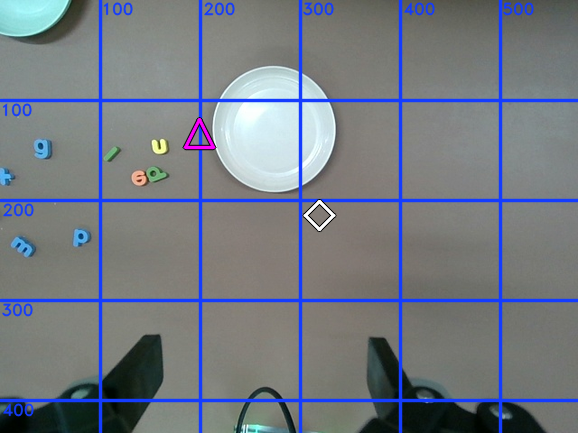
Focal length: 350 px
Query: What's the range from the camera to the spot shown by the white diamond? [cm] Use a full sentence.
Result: Measured from the camera, the spot shown by the white diamond is 61.4 cm away.
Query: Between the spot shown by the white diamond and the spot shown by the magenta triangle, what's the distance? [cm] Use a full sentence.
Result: The actual distance between the spot shown by the white diamond and the spot shown by the magenta triangle is close to 24.9 cm.
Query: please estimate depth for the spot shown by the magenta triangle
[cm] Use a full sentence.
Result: From the look of it, the spot shown by the magenta triangle is 59.2 cm from the camera.
